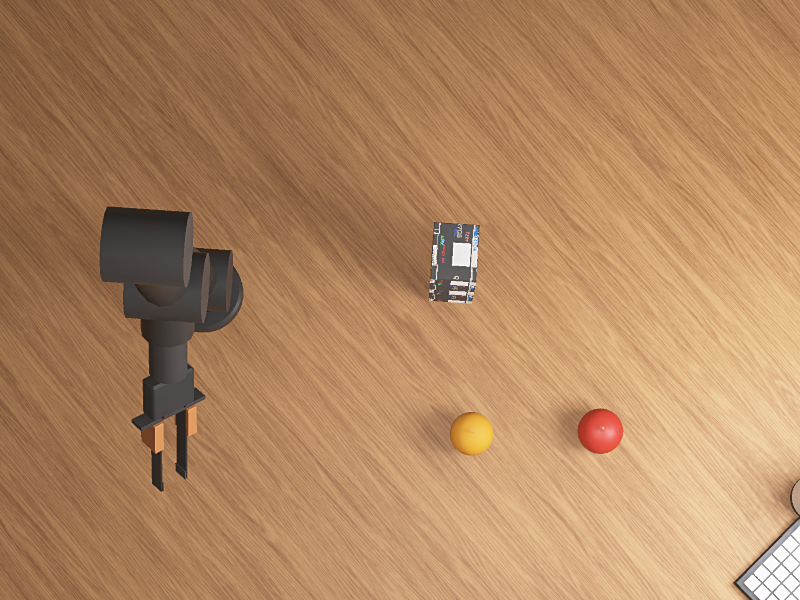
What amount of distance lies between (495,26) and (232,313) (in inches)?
22.40

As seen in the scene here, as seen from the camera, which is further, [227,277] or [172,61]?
[172,61]

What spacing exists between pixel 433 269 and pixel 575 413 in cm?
32.7

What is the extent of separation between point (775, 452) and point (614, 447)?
0.23m

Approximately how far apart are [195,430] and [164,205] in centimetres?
45.5

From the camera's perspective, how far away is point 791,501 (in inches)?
115.84

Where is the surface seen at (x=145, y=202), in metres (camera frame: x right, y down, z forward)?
(-0.365, -0.140, 3.024)

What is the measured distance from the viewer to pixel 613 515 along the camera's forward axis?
295.2 cm

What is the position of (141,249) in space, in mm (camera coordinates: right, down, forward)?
(-283, -55, 2312)

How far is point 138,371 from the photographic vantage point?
2984mm

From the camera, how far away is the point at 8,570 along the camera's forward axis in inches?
115.72

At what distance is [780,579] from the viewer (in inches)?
114.98

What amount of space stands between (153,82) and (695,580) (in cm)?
104.9

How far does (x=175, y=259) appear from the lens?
2314 millimetres

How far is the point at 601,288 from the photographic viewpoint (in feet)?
9.85

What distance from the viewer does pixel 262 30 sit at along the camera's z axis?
120.66 inches

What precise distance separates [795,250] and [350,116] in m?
0.67

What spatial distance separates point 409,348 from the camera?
2.99 m

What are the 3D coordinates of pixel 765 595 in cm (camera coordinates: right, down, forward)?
(50.6, 40.9, 291.7)
